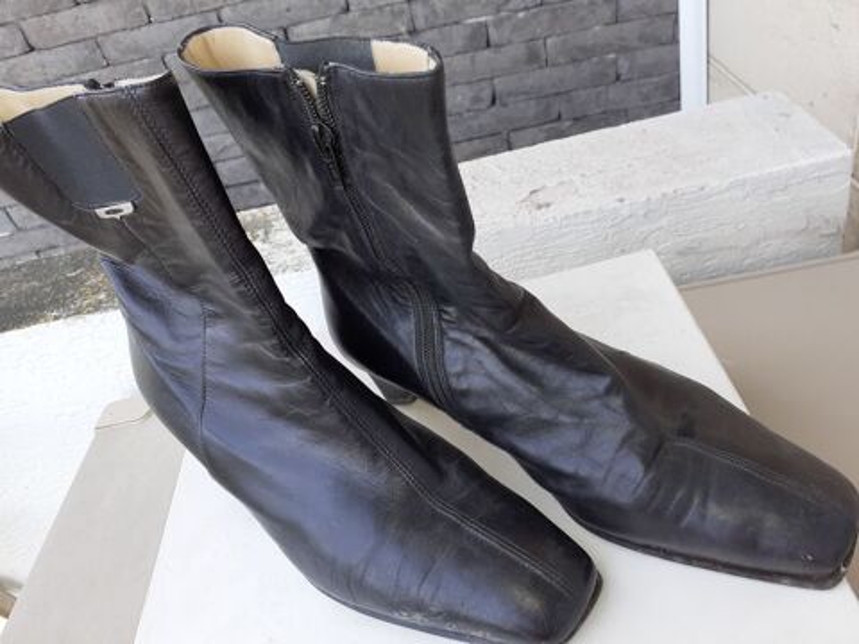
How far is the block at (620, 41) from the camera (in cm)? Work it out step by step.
Opposite edges: (546, 49), (676, 28)
Actual size ~ 21.6 cm
Size in pixels = sqrt((676 - 546)**2 + (49 - 28)**2) = 132 px
Focal length ~ 670 px
Distance = focal length * actual size / size in pixels = 670 * 21.6 / 132 = 109.6 cm
